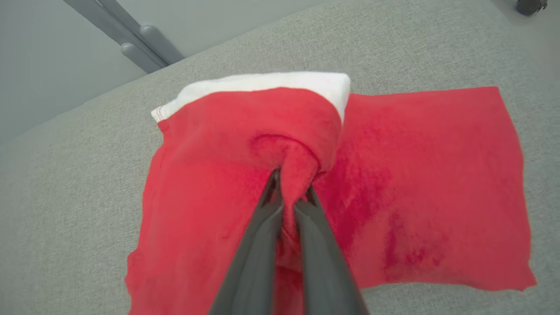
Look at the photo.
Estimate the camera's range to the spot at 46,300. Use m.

0.181 m

